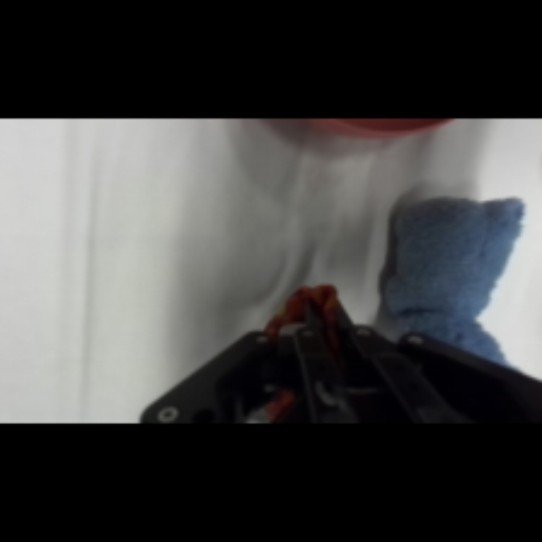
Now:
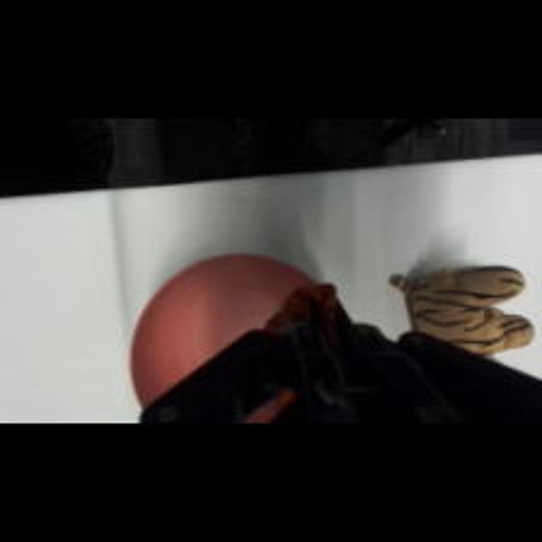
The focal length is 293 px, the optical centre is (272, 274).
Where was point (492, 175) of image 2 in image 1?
out of view
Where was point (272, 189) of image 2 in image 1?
out of view
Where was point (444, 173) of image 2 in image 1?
out of view
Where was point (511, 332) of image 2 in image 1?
out of view
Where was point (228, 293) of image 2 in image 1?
out of view
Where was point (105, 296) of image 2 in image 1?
out of view
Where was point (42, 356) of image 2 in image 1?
out of view
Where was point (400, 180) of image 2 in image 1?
out of view
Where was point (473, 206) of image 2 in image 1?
out of view
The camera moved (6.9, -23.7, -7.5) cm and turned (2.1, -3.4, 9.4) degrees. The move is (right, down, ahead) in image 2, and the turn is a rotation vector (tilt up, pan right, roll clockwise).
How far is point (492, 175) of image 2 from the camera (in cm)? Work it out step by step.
In image 1: out of view, so can't triangulate
Depth by eye ~ 28.7 cm
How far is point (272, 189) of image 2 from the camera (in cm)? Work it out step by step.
In image 1: out of view, so can't triangulate
Depth by eye ~ 27.6 cm
